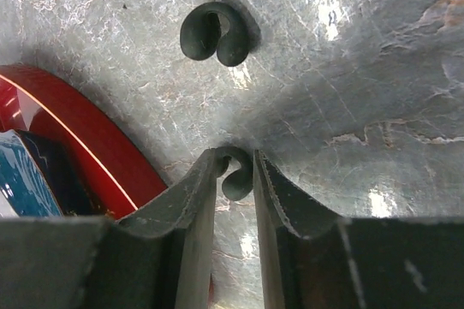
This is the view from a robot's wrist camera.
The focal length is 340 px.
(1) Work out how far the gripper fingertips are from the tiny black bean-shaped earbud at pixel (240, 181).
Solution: 1.3 cm
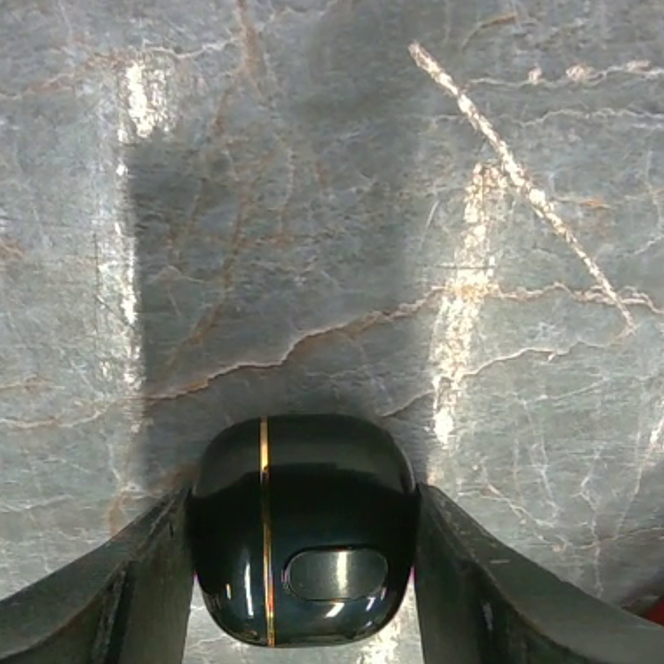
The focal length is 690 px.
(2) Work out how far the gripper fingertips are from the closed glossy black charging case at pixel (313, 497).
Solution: 2.4 cm
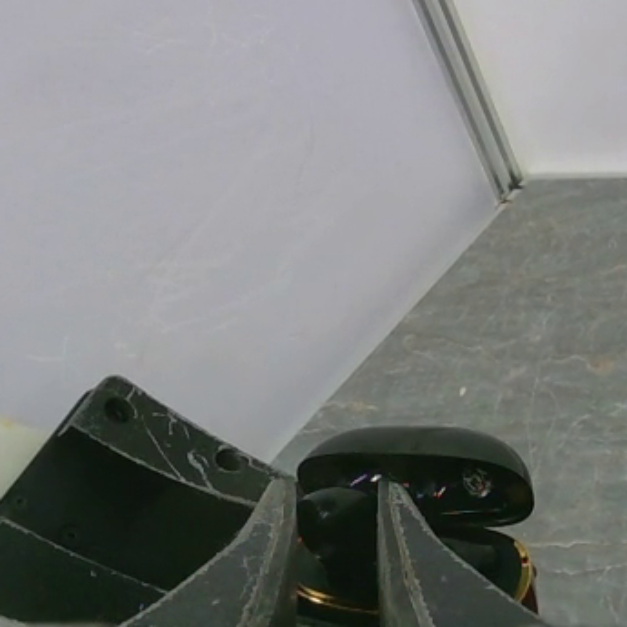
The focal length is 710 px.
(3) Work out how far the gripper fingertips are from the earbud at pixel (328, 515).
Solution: 0.4 cm
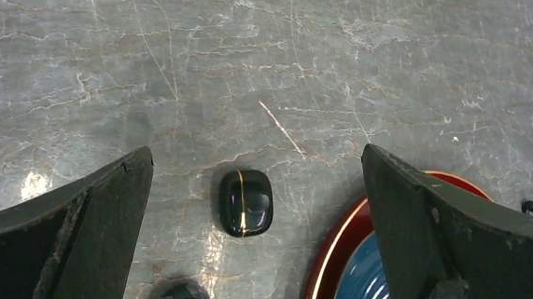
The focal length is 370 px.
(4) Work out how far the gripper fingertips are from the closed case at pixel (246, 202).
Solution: 14.9 cm
